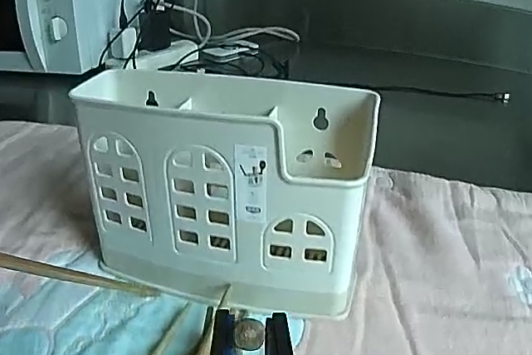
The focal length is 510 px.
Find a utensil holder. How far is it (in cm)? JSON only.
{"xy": [224, 181], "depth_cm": 30.3}
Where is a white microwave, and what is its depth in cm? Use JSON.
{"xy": [33, 3], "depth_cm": 74.6}
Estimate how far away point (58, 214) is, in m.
0.45
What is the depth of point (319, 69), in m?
0.84
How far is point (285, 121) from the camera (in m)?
0.34
